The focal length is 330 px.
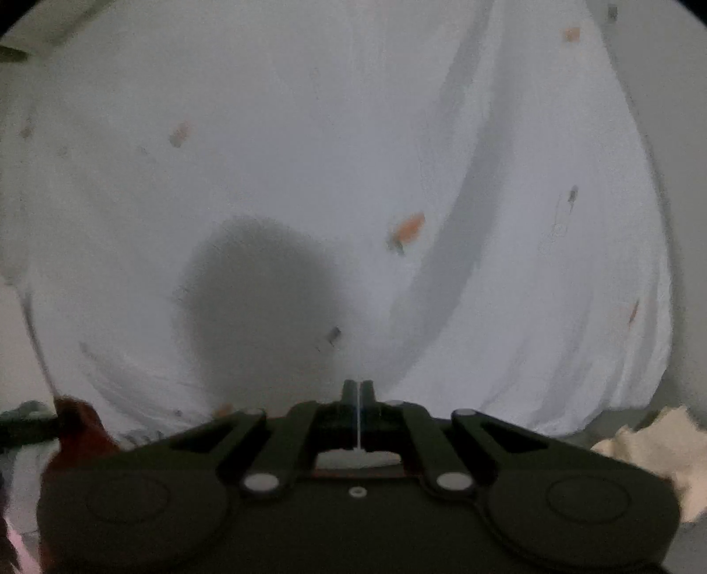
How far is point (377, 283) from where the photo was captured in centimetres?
49.6

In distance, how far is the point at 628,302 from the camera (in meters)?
0.481

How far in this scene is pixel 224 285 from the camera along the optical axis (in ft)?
1.732

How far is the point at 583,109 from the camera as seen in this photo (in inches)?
16.55

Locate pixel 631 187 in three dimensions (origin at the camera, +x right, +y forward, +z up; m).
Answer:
(0.514, 0.439, 0.235)

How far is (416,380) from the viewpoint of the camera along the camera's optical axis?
0.538 meters

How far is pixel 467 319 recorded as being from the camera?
50.6 centimetres

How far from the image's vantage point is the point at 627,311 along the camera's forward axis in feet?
1.592

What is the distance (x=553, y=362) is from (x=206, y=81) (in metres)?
0.836

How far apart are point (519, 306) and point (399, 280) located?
0.669ft

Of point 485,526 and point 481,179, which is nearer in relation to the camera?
point 485,526

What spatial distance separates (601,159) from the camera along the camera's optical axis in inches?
17.16

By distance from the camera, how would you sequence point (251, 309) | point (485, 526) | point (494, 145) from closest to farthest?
point (485, 526) < point (494, 145) < point (251, 309)

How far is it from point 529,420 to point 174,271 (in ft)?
2.359

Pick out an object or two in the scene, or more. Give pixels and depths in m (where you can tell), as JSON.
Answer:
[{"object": "sheet", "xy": [309, 133], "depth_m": 0.469}, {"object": "cream-coloured cloth", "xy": [654, 446]}, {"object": "red garment", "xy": [82, 433]}]

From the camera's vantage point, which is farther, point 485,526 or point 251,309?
point 251,309

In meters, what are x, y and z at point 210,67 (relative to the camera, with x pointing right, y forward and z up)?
(-0.293, 0.462, 0.472)

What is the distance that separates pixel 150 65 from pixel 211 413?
30.80 inches
